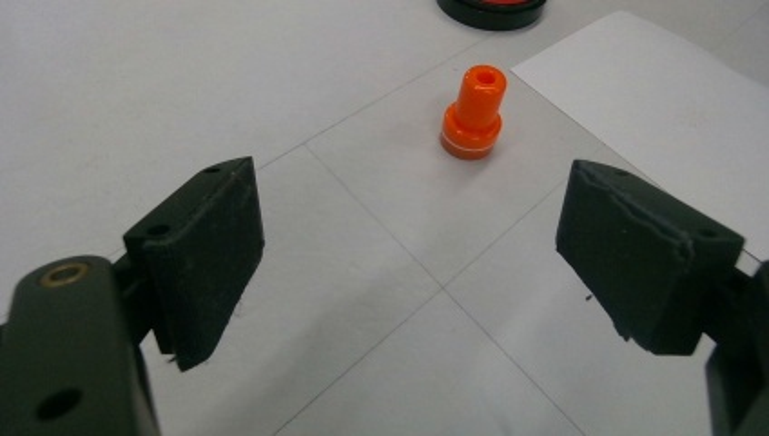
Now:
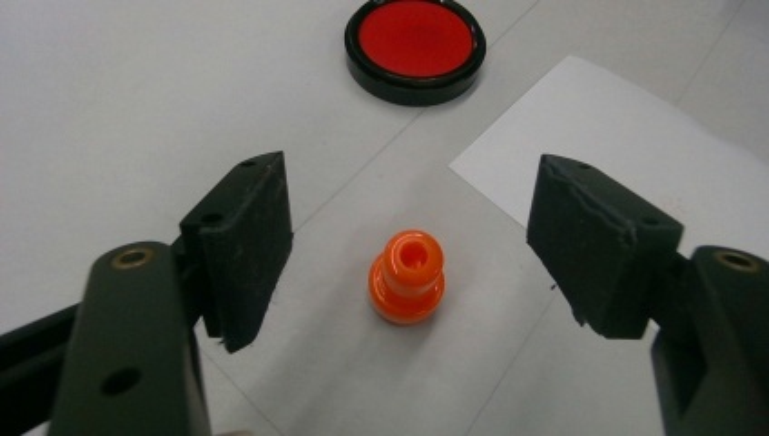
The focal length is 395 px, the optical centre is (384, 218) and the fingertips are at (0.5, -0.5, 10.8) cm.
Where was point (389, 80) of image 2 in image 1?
[468, 3]
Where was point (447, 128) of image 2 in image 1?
[512, 46]
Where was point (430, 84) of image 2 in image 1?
[501, 10]
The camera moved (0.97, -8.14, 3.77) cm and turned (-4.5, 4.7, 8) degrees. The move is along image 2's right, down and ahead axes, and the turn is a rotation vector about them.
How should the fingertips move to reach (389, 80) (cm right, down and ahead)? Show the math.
In image 1: (468, 3)
Lens distortion: small
Corrected for the turn = (468, 3) rotated by (4.5, -4.7, -8) degrees = (404, -44)
Disparity in y = -44 - 80 = -124 px
Pixels from centre = -44 - 218 = -262 px
Depth = (focal length · move down - pixels from centre · move ahead) / disparity = (395 · (-8.14) - (-262) · 3.77) / (-124) = (-3215.3 - (-987.74)) / (-124) = -2227.56 / (-124) = 18.0 cm
Right of the camera = (x - centre x) · depth / focal length = (389 - 384) · 18.0 / 395 = 0.2 cm
Down from the camera = (y - centre y) · depth / focal length = (80 - 218) · 18.0 / 395 = -6.3 cm
From the fingertips = (right, down, depth) - fingertips = (0.2, -6.3, 18.0) - (0.5, -0.5, 10.8) = (-0.3, -5.8, 7.2) cm
Is that point where the fingertips would close? no
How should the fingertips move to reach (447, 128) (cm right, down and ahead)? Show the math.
In image 1: (512, 46)
Lens distortion: small
Corrected for the turn = (512, 46) rotated by (4.5, -4.7, -8) degrees = (454, -3)
Disparity in y = -3 - 128 = -131 px
Pixels from centre = -3 - 218 = -221 px
Depth = (focal length · move down - pixels from centre · move ahead) / disparity = (395 · (-8.14) - (-221) · 3.77) / (-131) = (-3215.3 - (-833.17)) / (-131) = -2382.13 / (-131) = 18.2 cm
Right of the camera = (x - centre x) · depth / focal length = (447 - 384) · 18.2 / 395 = 2.9 cm
Down from the camera = (y - centre y) · depth / focal length = (128 - 218) · 18.2 / 395 = -4.1 cm
From the fingertips = (right, down, depth) - fingertips = (2.9, -4.1, 18.2) - (0.5, -0.5, 10.8) = (2.4, -3.6, 7.4) cm
Is that point where the fingertips would close? no
